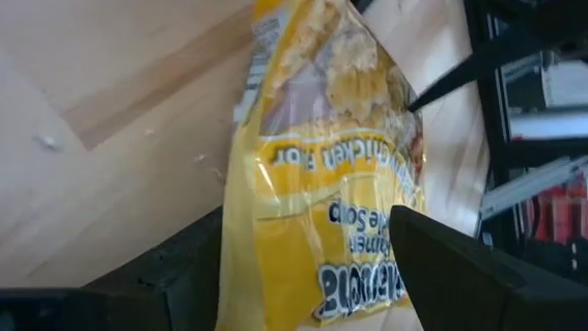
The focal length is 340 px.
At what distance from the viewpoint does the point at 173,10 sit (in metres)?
0.096

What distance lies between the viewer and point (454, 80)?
6.59 inches

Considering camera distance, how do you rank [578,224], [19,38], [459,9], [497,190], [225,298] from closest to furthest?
1. [19,38]
2. [225,298]
3. [459,9]
4. [497,190]
5. [578,224]

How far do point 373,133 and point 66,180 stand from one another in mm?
106

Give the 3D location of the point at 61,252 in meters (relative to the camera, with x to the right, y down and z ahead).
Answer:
(-0.052, 0.019, 0.073)

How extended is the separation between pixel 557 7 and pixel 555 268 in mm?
590

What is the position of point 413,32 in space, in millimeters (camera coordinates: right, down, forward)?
(91, -101, 257)

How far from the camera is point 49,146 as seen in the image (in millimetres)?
71

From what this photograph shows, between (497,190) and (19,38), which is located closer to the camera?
(19,38)

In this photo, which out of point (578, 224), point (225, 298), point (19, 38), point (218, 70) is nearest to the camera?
point (19, 38)

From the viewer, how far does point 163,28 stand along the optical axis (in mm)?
93

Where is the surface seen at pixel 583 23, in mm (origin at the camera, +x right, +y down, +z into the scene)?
(110, -54, 130)

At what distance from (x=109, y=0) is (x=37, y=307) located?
0.248 feet

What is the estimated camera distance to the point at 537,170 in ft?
1.494

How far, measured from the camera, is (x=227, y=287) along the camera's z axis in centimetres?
8.7

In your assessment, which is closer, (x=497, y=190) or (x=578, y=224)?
(x=497, y=190)

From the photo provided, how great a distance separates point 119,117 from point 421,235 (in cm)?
8.2

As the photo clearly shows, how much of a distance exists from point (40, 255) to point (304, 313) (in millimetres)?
66

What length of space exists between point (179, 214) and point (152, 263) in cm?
3.1

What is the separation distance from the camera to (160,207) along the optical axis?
0.301 feet

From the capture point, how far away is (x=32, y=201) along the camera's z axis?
0.069 meters

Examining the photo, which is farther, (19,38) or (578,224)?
(578,224)

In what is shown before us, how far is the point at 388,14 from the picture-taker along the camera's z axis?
0.220m
